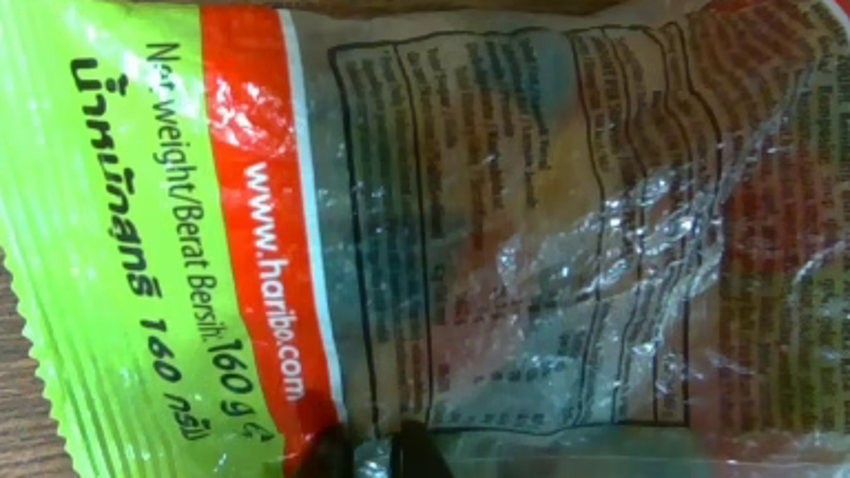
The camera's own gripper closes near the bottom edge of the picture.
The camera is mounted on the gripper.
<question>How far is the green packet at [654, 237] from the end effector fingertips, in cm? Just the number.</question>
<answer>4.7</answer>
